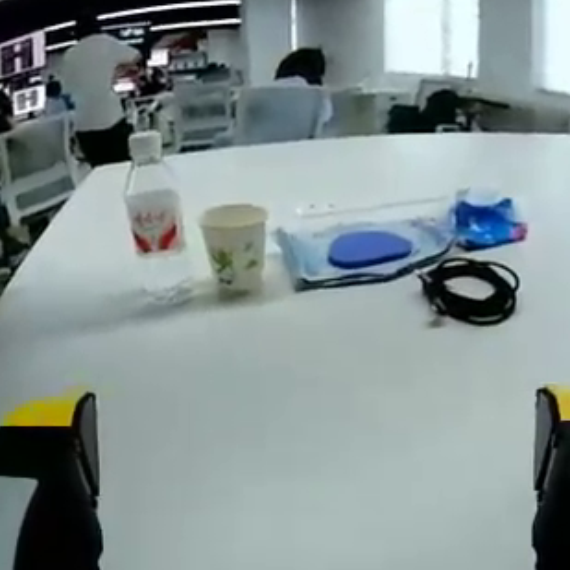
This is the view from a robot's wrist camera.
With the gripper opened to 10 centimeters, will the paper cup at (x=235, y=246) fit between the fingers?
Yes

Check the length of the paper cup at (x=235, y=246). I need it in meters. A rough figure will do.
0.10 meters

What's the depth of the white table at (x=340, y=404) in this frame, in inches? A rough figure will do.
11 inches

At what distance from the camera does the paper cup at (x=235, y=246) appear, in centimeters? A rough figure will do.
39 centimeters

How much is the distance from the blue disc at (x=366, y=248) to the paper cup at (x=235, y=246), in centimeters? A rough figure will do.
17 centimeters

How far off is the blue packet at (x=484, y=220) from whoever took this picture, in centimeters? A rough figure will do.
53 centimeters

